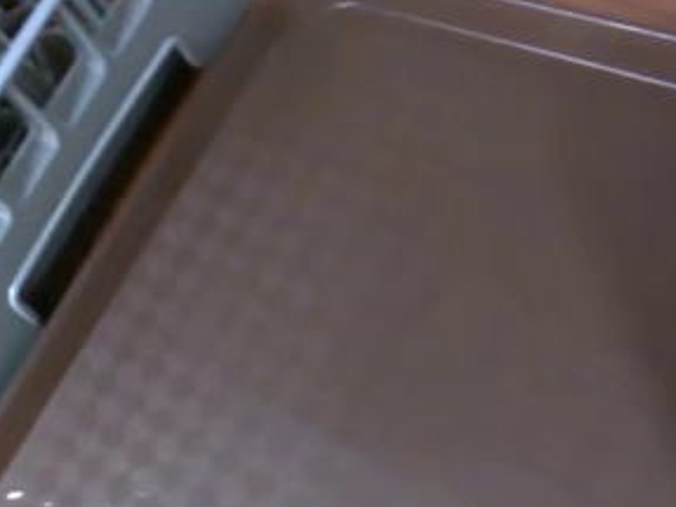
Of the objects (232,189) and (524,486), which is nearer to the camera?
(524,486)

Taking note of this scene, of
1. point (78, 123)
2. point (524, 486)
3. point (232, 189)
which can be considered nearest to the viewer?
point (524, 486)

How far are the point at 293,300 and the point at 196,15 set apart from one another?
150 mm

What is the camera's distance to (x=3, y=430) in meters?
0.333

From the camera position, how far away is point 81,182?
346 millimetres

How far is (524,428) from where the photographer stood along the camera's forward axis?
0.960 ft

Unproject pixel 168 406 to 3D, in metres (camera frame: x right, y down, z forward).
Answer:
(-0.074, 0.067, 0.324)

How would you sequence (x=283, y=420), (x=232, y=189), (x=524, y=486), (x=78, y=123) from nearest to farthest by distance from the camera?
(x=524, y=486) → (x=283, y=420) → (x=78, y=123) → (x=232, y=189)

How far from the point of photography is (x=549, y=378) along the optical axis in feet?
0.979

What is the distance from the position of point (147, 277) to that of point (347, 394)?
4.40 inches

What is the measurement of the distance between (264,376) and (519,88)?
16.2 cm

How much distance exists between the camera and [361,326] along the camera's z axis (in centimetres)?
32.1

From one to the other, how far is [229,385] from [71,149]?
0.128m

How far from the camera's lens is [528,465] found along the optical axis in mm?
287

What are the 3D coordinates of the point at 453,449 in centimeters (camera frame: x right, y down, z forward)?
(4.2, 7.4, 29.4)

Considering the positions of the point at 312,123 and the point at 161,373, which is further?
the point at 312,123

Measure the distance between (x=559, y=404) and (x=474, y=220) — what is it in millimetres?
81

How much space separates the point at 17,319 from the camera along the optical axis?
33.7cm

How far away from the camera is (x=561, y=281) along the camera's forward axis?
31.2 cm

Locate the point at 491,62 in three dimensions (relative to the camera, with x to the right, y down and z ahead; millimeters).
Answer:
(64, -82, 357)

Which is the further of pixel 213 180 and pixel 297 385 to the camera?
pixel 213 180

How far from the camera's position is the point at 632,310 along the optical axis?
0.302m

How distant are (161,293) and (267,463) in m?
0.095
